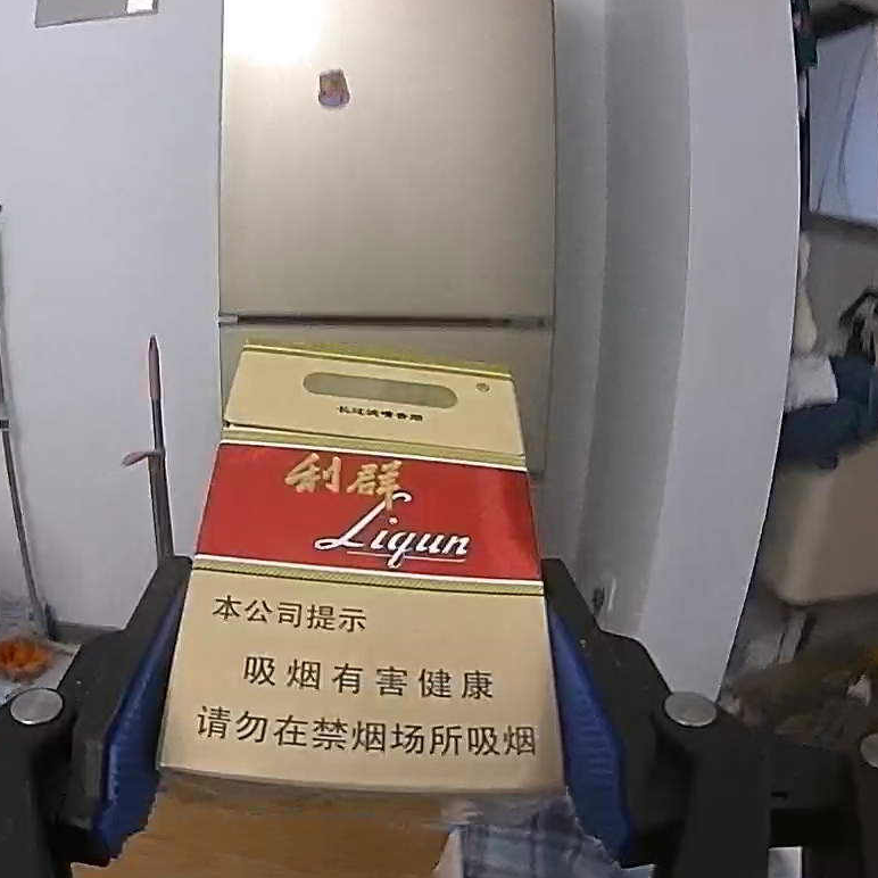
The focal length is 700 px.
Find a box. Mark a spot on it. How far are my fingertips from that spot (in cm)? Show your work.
Where the fingertips would meet: at (360, 584), depth ~ 12.9 cm
Box: at (359, 640), depth ~ 9.5 cm
Ahead = object depth - fingertip depth = 9.5 - 12.9 = -3.4 cm
Right of the fingertips ~ 0.0 cm
Down from the fingertips ~ -0.1 cm
Total distance = sqrt(ahead**2 + right**2 + down**2) = sqrt((-3.4)**2 + 0.0**2 + (-0.1)**2) = 3.4 cm
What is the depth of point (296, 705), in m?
0.087
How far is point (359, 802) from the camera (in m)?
0.083
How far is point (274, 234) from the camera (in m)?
1.031
